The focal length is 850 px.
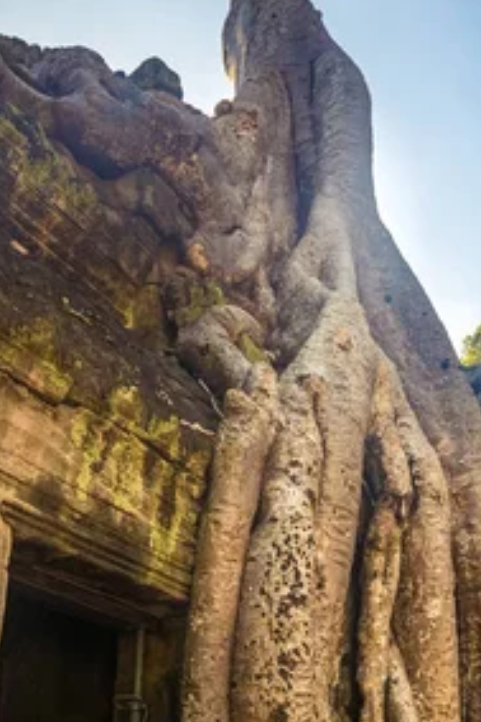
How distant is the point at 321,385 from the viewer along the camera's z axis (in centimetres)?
405

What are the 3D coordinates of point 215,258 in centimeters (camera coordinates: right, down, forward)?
(-13, -54, 474)

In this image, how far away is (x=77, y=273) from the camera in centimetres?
390

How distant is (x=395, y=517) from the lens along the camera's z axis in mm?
4056

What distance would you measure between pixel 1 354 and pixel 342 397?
1793mm

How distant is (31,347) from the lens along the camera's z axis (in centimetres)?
295

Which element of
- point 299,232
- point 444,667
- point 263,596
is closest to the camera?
point 263,596

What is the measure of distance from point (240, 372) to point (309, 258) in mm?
1448

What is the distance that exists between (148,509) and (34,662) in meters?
1.94

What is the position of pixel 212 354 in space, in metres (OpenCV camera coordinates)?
(-0.13, -0.02, 4.13)

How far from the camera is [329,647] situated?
335 cm

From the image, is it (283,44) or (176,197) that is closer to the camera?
(176,197)

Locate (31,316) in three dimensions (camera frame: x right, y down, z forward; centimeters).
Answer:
(-71, -14, 299)

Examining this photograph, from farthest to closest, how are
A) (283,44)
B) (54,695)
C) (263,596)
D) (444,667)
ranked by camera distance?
(283,44), (54,695), (444,667), (263,596)

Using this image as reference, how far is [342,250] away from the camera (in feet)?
17.4

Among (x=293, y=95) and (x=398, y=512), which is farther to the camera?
(x=293, y=95)

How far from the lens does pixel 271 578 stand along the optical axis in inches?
128

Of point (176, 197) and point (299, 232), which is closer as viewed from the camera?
point (176, 197)

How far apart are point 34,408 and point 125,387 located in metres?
0.47

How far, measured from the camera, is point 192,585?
3.40 m

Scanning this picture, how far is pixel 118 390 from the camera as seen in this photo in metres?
3.29

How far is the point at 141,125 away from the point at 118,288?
106 cm

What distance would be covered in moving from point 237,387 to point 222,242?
1181 millimetres
